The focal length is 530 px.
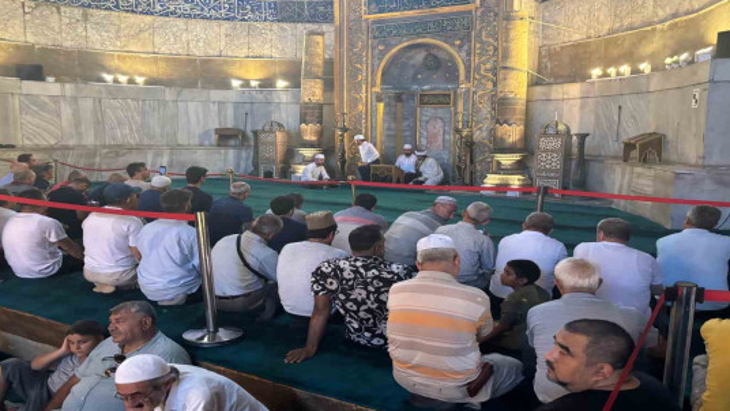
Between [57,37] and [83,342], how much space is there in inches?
431

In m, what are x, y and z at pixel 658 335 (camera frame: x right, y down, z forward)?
(1.50, 0.66, 2.70)

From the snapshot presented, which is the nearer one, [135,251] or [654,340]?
[654,340]

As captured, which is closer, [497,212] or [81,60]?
[497,212]

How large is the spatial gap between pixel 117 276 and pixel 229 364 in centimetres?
159

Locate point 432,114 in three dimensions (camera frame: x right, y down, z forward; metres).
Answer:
(1.48, -1.98, 11.55)

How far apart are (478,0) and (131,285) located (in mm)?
8830

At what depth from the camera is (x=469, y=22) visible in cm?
1059

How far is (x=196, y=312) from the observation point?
3.69 meters

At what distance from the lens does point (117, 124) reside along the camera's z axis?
11.6m

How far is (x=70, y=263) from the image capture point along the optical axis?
460 centimetres

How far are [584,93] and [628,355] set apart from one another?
878cm

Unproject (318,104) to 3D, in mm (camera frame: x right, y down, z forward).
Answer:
(-1061, -2299, 12013)

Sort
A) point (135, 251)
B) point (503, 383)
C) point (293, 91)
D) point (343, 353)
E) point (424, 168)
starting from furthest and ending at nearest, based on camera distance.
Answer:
1. point (293, 91)
2. point (424, 168)
3. point (135, 251)
4. point (343, 353)
5. point (503, 383)

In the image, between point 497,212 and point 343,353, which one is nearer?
point 343,353

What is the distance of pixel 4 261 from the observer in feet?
15.1

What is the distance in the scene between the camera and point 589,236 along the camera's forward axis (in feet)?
19.3

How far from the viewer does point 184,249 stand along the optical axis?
3643 millimetres

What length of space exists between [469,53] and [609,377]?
995 cm

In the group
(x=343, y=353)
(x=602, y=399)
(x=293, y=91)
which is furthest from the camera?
(x=293, y=91)

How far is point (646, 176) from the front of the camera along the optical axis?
260 inches

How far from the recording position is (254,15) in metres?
13.1

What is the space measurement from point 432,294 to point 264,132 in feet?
33.0
